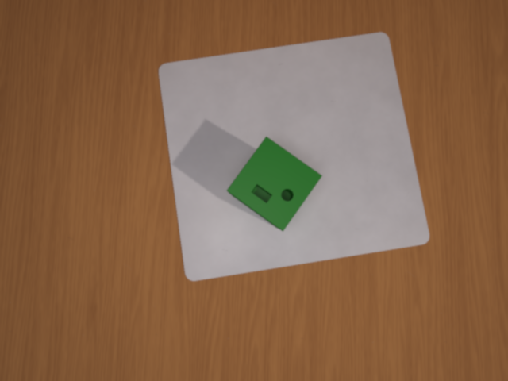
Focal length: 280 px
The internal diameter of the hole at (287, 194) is 1.2 cm.
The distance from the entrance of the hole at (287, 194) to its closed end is 2.4 cm.
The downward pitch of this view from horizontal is 85°.
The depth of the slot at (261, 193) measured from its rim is 1.6 cm.
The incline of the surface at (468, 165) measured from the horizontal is 0°.
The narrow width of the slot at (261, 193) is 1.0 cm.
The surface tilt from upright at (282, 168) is 90°.
